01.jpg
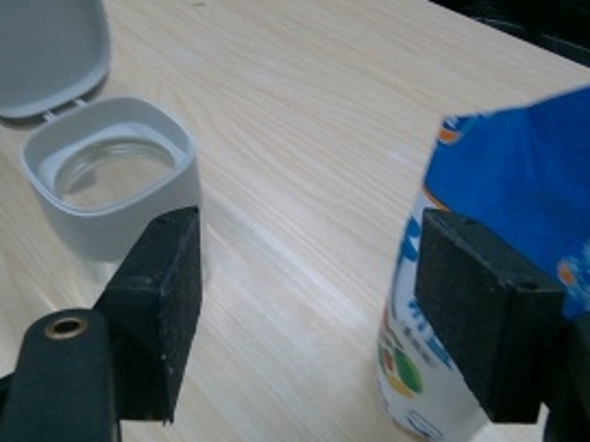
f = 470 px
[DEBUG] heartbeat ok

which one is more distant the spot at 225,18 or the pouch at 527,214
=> spot at 225,18
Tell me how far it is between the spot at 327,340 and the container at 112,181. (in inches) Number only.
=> 6.1
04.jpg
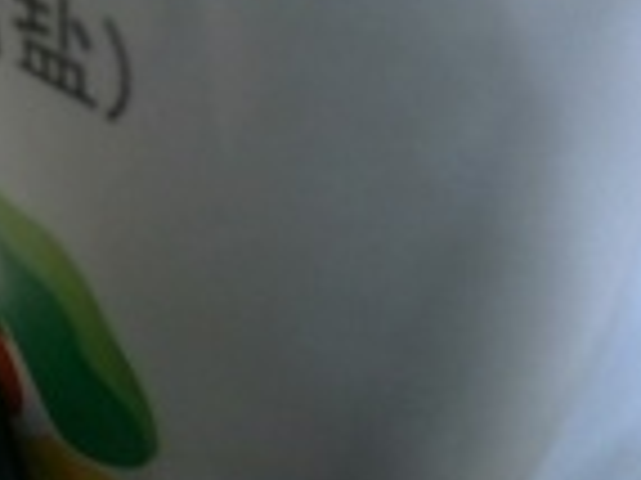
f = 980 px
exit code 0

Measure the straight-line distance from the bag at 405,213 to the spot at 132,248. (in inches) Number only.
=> 0.7
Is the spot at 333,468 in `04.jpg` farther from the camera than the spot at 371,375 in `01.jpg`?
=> no
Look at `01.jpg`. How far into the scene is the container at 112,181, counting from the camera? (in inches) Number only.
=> 10.6
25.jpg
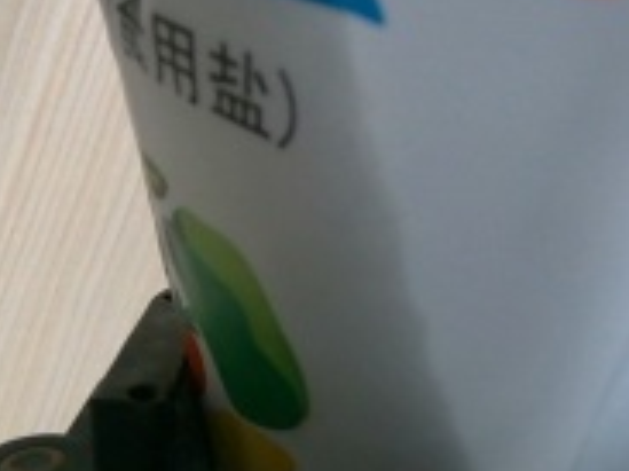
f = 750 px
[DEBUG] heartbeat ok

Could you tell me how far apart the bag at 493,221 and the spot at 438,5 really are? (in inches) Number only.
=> 0.6
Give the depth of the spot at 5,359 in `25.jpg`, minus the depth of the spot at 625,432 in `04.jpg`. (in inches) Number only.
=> 8.1
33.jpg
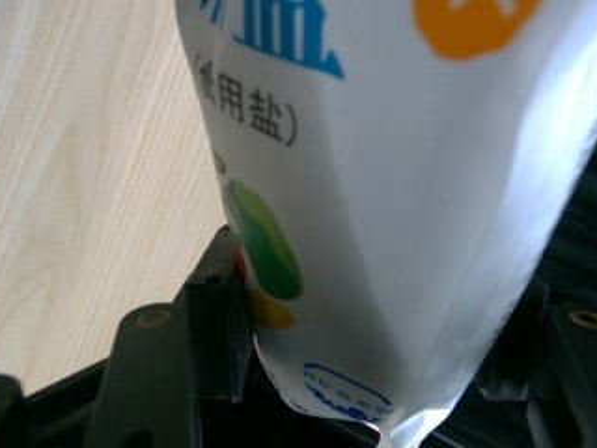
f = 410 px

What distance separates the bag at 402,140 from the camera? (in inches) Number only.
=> 1.9
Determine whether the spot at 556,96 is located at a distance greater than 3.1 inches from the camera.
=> no
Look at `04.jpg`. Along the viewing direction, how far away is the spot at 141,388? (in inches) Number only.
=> 2.5
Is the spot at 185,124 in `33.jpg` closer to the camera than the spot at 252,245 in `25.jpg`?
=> no
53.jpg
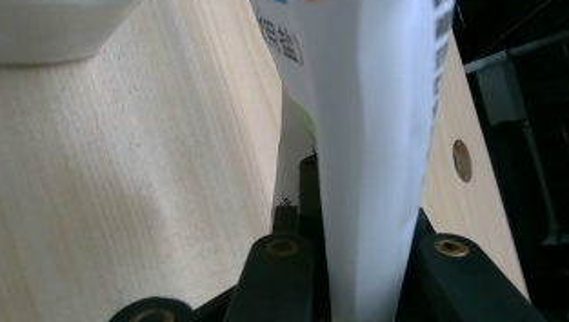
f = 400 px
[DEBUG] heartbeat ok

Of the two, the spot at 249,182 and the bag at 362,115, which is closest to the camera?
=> bag at 362,115
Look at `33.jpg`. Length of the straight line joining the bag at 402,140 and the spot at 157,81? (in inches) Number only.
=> 8.3
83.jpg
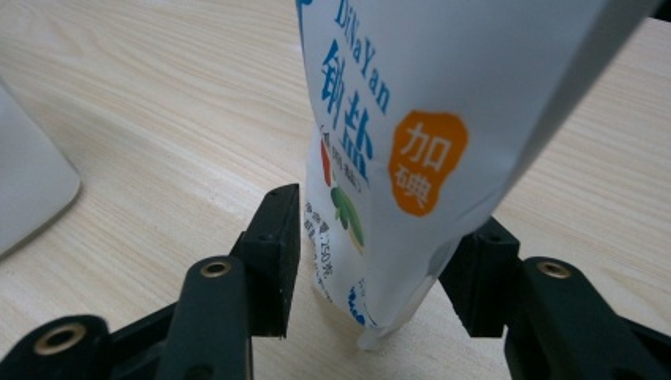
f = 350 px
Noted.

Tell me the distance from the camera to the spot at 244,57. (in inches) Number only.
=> 10.2
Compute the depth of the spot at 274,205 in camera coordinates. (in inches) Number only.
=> 3.5
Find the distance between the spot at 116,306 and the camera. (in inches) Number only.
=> 5.6
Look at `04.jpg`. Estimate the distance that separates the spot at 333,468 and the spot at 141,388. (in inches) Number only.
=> 0.5
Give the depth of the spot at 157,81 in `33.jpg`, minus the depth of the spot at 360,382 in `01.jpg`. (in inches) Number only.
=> -1.4
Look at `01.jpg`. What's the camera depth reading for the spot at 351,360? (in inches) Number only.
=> 10.6
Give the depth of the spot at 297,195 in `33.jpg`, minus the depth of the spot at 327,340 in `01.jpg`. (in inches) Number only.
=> -8.6
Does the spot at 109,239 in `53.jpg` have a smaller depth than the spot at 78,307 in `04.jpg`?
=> no
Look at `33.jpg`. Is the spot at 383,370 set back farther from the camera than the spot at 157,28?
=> no
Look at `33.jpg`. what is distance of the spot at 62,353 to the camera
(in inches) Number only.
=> 10.1
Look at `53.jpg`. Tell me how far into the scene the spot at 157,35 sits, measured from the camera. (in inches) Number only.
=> 8.1
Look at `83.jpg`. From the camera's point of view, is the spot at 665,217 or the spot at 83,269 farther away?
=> spot at 665,217
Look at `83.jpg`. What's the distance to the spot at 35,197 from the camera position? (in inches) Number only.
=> 5.9
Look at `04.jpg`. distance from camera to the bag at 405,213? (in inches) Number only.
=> 2.0
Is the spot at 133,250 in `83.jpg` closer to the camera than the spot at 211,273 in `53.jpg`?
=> yes
